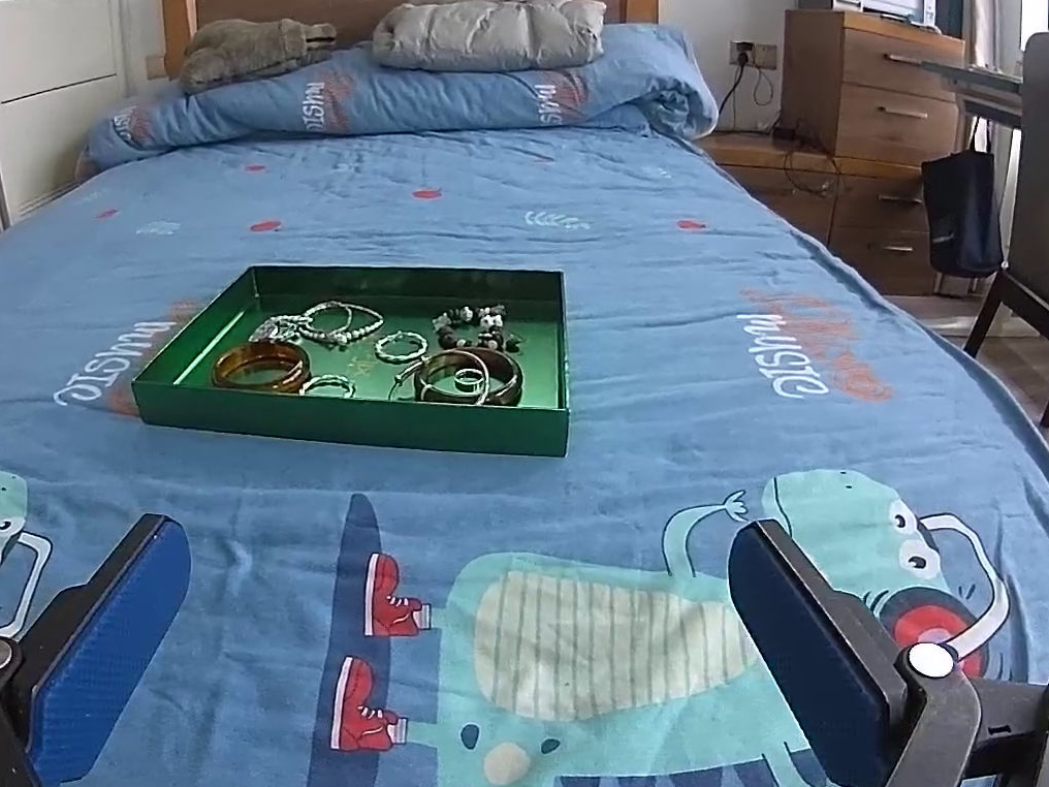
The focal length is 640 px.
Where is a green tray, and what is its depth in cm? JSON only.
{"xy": [172, 391], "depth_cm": 39.9}
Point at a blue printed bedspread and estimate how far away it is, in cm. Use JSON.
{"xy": [458, 713], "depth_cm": 23.6}
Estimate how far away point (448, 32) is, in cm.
133.9
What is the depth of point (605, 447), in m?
0.39
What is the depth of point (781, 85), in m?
1.79
